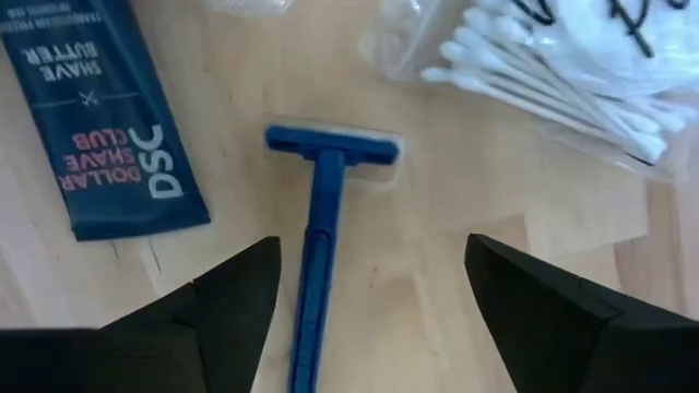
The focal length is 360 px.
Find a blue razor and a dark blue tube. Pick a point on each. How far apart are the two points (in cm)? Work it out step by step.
Blue razor: pixel (317, 240), depth ≈ 11.3 cm
Dark blue tube: pixel (109, 120), depth ≈ 10.2 cm
Offset in the image plane ≈ 6.9 cm
Depth offset = 11.3 − 10.2 = 1.1 cm
Distance = √(offset in the image plane² + depth offset²) = √(6.9² + 1.1²) = 7.0 cm
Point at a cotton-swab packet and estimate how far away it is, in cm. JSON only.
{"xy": [557, 75], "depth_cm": 10.2}
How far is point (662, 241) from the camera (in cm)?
12.7
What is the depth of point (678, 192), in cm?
12.4
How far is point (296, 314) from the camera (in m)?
0.123
